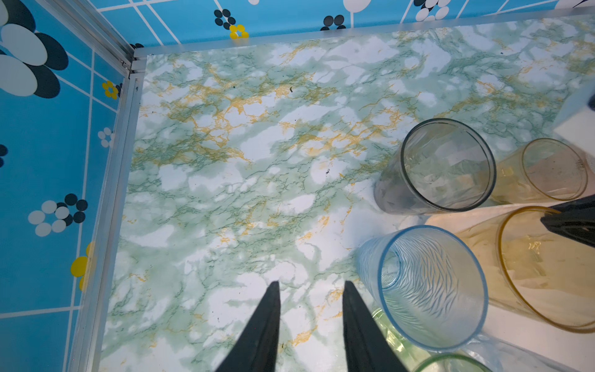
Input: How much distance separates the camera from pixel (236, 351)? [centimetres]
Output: About 5.9 cm.
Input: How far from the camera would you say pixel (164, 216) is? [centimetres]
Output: That's 31.7 cm.
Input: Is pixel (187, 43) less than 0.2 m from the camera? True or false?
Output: False
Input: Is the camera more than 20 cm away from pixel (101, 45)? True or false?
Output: True
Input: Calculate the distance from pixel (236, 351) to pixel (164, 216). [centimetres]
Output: About 32.9 cm.
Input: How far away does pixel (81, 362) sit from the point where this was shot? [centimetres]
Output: 28.2 cm or so.
